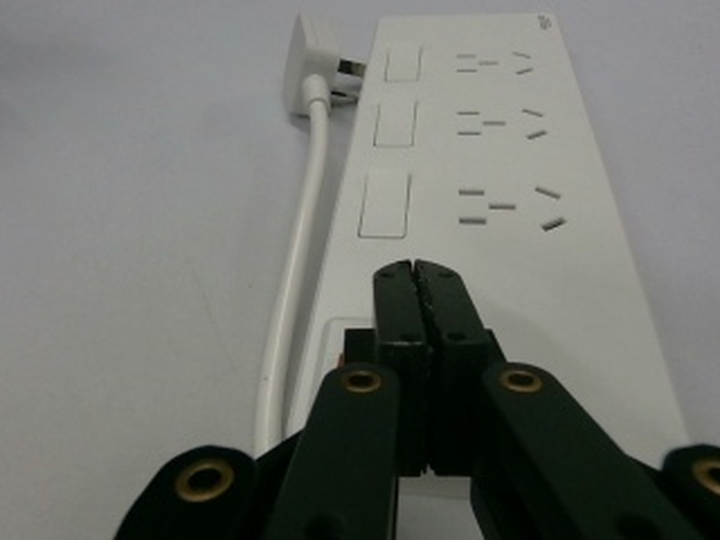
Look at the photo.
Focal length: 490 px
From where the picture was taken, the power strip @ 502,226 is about 14.2 cm away.
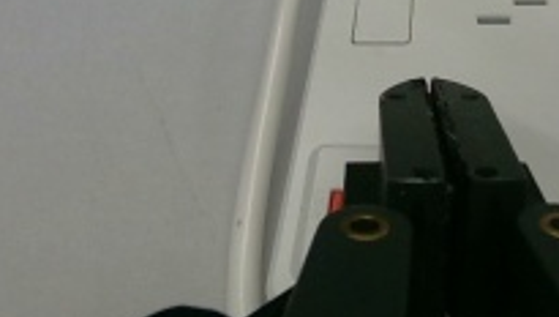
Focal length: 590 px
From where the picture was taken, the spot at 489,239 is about 7.2 cm away.
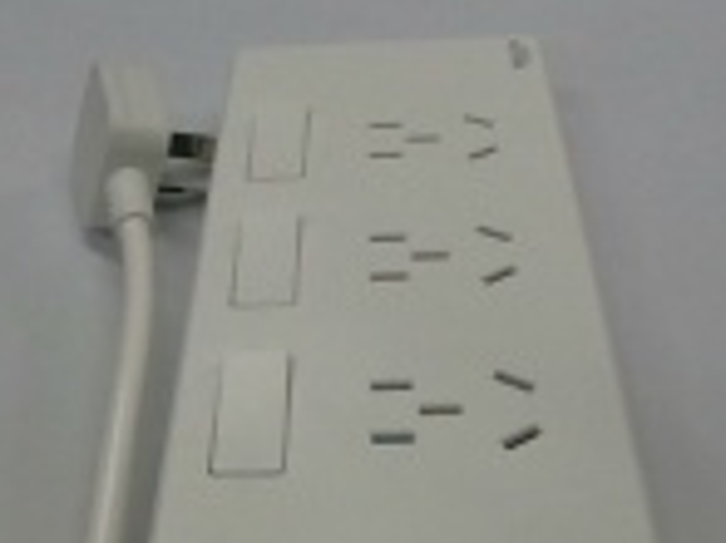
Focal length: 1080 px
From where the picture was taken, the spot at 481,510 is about 18.4 cm away.
